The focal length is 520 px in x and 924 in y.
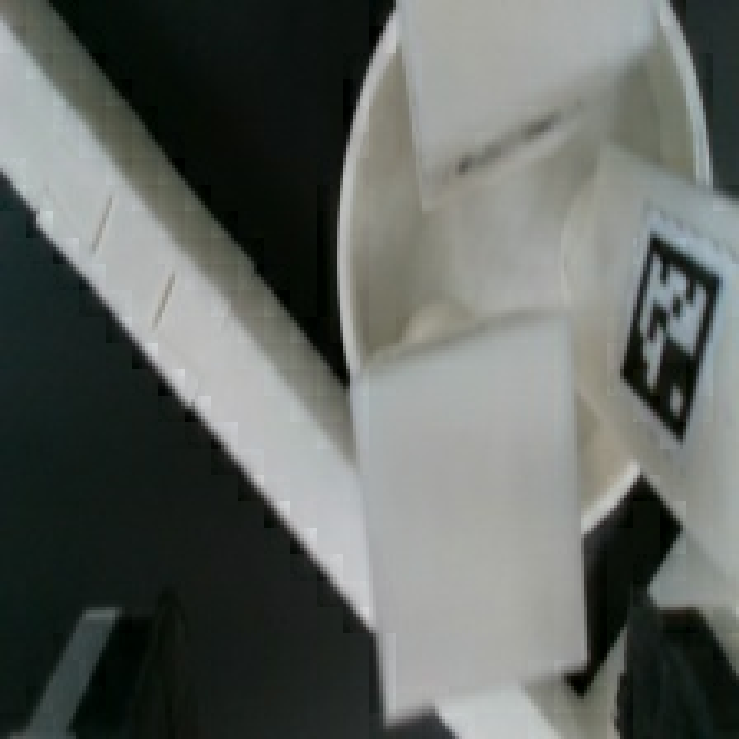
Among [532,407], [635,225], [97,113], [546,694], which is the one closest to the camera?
[532,407]

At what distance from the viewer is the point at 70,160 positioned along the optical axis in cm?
14.1

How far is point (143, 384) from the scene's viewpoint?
0.594 feet

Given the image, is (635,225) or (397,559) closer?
(397,559)

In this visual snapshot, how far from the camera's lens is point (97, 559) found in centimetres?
19.3

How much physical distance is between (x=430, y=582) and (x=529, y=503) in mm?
17

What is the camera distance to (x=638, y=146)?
0.507 ft

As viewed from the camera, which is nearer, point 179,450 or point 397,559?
point 397,559

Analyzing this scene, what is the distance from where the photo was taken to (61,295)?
6.94 inches

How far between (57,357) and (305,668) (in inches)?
4.24

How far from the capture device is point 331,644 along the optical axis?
197 millimetres

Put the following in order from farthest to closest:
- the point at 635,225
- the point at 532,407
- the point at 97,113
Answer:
the point at 97,113
the point at 635,225
the point at 532,407

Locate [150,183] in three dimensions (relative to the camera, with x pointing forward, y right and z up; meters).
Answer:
(0.153, -0.066, 0.030)

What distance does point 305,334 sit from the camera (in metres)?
0.175

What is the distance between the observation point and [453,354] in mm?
79

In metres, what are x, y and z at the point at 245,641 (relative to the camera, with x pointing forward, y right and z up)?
(0.197, -0.049, -0.059)

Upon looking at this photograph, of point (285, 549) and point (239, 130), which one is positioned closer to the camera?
point (239, 130)

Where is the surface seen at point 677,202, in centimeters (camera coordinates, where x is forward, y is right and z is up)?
(11.2, 6.5, 1.9)

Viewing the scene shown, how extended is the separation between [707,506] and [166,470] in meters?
0.163

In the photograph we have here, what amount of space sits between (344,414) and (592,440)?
7.8cm

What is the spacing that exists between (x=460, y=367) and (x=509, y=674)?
0.032 metres

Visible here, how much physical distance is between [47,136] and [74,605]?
10.5cm

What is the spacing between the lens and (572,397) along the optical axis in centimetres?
8.0
